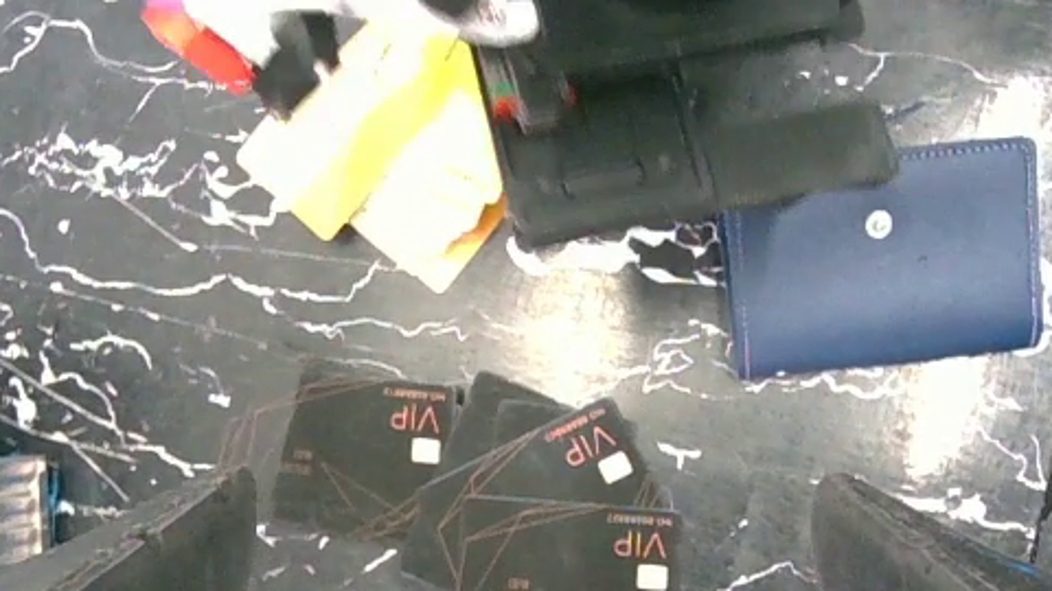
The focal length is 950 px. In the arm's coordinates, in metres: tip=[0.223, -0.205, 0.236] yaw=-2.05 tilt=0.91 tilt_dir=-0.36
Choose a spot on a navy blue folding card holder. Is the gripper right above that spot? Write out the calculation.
Navy blue folding card holder: pixel (884, 274)
Where the gripper would land: (624, 437)
Offset right in the image ≈ 0.093 m
Offset up in the image ≈ 0.058 m
Image right, in the arm's axes = (cos(yaw), sin(yaw)) = (cos(-2.05), sin(-2.05)) = (-0.461, -0.887)
Image up, in the arm's axes = (-sin(yaw), cos(yaw)) = (0.887, -0.461)
Move = offset right * image right + offset up * image up = 0.093 * (-0.461, -0.887) + 0.058 * (0.887, -0.461) = (0.009, -0.109) m
Goal = tip + move = (0.223, -0.205) + (0.009, -0.109) = (0.232, -0.314) m
Distance to move = sqrt(0.009^2 + (-0.109)^2) = 0.109 m
Lined up (within 0.02 m)? 0.109 >= 0.02, so no
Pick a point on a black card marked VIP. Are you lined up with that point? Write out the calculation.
Black card marked VIP: pixel (568, 563)
Where the gripper would land: (624, 437)
Offset right in the image ≈ -0.022 m
Offset up in the image ≈ -0.050 m
Image right, in the arm's axes = (cos(yaw), sin(yaw)) = (cos(-2.05), sin(-2.05)) = (-0.461, -0.887)
Image up, in the arm's axes = (-sin(yaw), cos(yaw)) = (0.887, -0.461)
Move = offset right * image right + offset up * image up = -0.022 * (-0.461, -0.887) + (-0.050) * (0.887, -0.461) = (-0.034, 0.043) m
Goal = tip + move = (0.223, -0.205) + (-0.034, 0.043) = (0.189, -0.162) m
Distance to move = sqrt((-0.034)^2 + 0.043^2) = 0.055 m
Lined up (within 0.02 m)? 0.055 >= 0.02, so no
